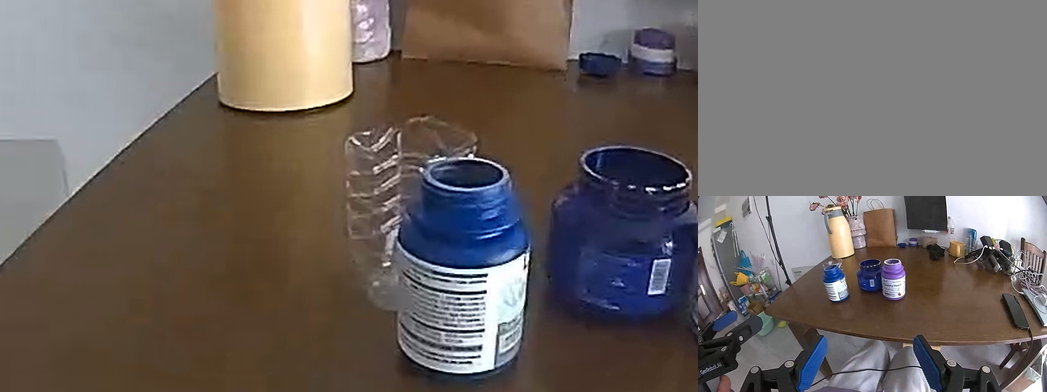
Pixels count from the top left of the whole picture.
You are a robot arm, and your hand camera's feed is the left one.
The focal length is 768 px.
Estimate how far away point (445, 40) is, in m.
0.897
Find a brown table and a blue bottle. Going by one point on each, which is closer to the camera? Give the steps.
Brown table: pixel (185, 366), depth ≈ 37.1 cm
Blue bottle: pixel (461, 275), depth ≈ 33.4 cm
Comparison: 33.4 < 37.1
Closer to the camera: blue bottle
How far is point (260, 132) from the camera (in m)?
0.671
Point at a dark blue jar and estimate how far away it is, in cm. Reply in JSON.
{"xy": [622, 239], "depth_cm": 38.3}
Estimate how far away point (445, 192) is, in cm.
32.7
